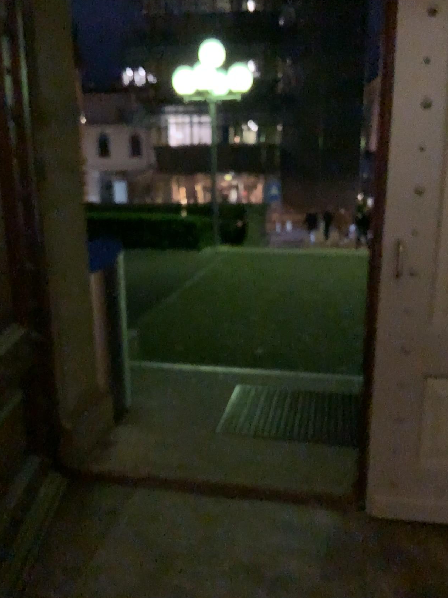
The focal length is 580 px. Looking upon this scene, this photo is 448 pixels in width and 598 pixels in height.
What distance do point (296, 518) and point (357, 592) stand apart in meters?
0.46

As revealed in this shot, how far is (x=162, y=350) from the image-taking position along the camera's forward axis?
4.61 metres

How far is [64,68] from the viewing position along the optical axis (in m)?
2.65

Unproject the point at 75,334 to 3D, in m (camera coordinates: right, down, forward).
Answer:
(-0.75, 0.18, 2.89)

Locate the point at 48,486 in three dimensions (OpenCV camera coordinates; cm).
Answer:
(-74, 79, 243)

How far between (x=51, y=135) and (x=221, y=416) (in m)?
1.82

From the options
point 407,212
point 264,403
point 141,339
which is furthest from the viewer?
point 141,339

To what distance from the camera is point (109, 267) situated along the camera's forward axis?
3311mm

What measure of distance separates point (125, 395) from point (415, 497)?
1.89 metres

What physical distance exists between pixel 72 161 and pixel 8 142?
0.63m

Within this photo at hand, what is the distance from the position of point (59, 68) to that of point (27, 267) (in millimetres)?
964

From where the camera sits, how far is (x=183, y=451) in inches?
118

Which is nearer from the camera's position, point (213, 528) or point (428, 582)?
point (428, 582)

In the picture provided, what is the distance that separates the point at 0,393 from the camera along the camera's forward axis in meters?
2.01

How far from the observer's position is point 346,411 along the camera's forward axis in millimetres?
3446

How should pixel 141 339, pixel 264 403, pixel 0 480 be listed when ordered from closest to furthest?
pixel 0 480 < pixel 264 403 < pixel 141 339

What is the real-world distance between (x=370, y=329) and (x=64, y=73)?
5.85 feet

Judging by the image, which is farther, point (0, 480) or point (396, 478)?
point (396, 478)

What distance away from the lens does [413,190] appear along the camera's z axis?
7.08 feet

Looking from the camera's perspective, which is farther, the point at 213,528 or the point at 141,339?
the point at 141,339

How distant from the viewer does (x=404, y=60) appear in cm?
207

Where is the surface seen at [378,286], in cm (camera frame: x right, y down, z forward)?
(61, -5, 228)

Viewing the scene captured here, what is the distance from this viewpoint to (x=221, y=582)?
2.09 metres
